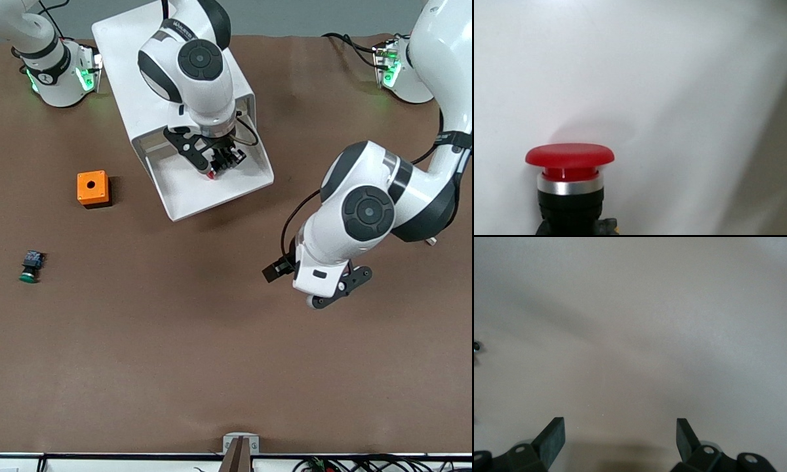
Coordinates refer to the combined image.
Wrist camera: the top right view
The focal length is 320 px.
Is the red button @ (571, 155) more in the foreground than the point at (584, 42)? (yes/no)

Yes.

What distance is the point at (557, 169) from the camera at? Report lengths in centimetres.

13.3 centimetres or so.

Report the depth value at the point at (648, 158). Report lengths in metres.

Approximately 0.165 metres.

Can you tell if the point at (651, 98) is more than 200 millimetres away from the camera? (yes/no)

No.

